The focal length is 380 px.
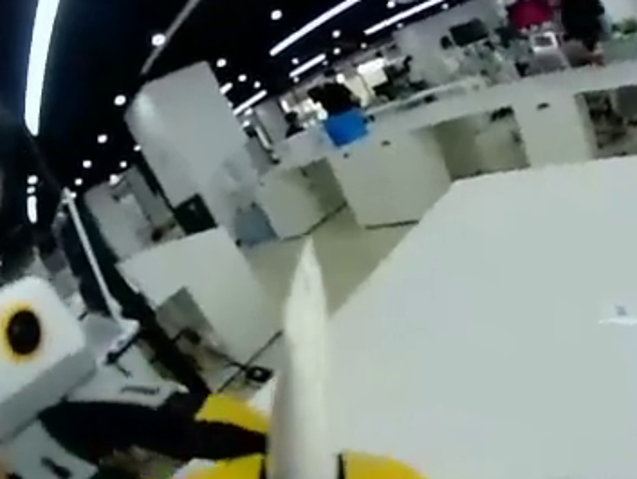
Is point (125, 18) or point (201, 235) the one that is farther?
point (125, 18)

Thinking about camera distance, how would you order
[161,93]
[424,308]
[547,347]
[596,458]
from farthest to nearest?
[161,93] > [424,308] > [547,347] > [596,458]

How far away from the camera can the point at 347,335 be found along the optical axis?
0.599 m

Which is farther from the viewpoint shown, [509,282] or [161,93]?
[161,93]

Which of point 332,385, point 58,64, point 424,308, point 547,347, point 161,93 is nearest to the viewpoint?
point 547,347

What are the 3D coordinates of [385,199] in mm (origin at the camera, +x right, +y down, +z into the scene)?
(519, -316, 2921)

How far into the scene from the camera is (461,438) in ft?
1.064

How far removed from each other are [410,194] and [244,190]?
2087mm

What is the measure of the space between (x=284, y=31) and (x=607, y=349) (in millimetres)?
5740

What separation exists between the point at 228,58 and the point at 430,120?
3780mm

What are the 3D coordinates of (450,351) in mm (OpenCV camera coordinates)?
(172, 141, 454)

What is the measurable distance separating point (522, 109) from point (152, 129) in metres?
4.009

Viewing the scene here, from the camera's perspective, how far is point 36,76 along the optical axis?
7.005ft

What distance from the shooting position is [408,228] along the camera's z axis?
2844 millimetres

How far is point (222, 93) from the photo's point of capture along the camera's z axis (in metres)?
4.626

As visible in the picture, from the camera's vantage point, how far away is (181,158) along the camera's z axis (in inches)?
166.28

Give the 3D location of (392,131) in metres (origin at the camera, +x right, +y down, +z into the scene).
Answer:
(0.558, -0.829, 2.755)

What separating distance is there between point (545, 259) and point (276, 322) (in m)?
1.865

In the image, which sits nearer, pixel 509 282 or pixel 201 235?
pixel 509 282

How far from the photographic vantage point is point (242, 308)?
2.078 metres

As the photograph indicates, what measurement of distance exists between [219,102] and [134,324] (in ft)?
14.936

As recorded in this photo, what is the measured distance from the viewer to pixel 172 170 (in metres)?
4.455

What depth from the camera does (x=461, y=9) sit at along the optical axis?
15.629 feet
